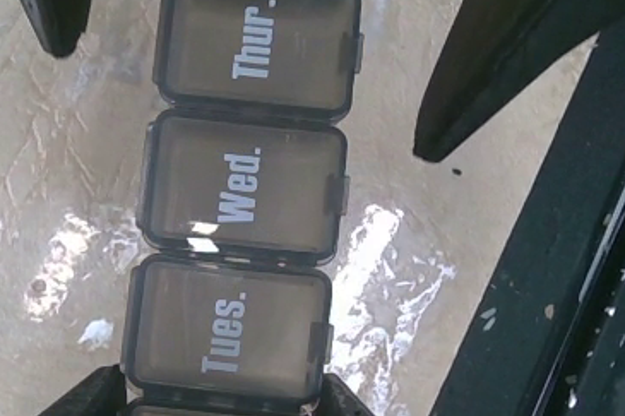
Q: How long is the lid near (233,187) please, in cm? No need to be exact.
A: ~4 cm.
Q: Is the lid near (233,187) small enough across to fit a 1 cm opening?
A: No.
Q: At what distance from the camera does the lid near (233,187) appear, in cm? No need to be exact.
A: ~13 cm.
